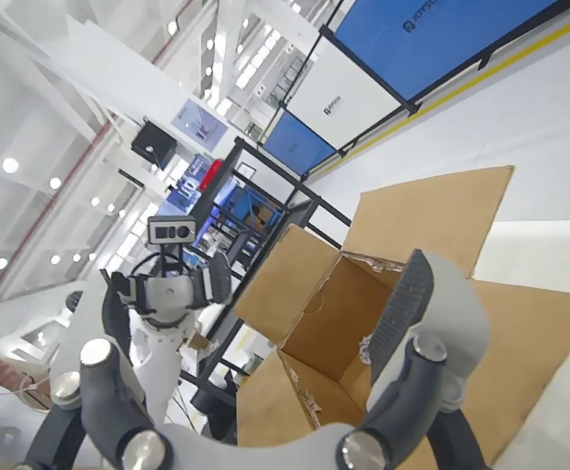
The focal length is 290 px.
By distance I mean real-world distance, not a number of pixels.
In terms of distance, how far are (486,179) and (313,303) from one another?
1.194 feet

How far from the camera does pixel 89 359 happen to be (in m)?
0.07

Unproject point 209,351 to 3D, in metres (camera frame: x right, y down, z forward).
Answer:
(-0.264, 0.418, 1.016)

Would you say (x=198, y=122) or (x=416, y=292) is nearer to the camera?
(x=416, y=292)

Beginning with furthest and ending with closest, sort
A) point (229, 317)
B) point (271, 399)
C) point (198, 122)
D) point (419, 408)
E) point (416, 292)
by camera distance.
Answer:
point (198, 122) → point (229, 317) → point (271, 399) → point (416, 292) → point (419, 408)

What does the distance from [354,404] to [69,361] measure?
54.8 cm

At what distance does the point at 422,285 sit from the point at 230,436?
1.56 meters

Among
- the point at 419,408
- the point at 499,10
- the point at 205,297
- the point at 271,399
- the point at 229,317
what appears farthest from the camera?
the point at 499,10

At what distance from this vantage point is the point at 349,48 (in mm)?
2412

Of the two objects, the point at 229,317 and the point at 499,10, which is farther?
the point at 499,10

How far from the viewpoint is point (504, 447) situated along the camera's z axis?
0.30m

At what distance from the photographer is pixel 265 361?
0.56 metres

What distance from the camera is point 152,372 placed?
1.513 ft

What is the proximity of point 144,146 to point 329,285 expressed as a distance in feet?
11.69

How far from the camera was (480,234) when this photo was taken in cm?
28.9

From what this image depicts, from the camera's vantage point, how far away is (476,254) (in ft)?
0.94

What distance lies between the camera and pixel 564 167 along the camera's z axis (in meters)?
1.08

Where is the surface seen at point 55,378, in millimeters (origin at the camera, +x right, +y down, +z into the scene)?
(-62, 39, 74)

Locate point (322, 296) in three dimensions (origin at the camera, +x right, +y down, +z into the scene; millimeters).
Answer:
(72, 128, 576)

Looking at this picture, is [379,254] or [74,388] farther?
[379,254]

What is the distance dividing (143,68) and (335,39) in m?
2.32

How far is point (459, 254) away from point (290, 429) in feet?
0.98

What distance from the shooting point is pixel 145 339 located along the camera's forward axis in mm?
445
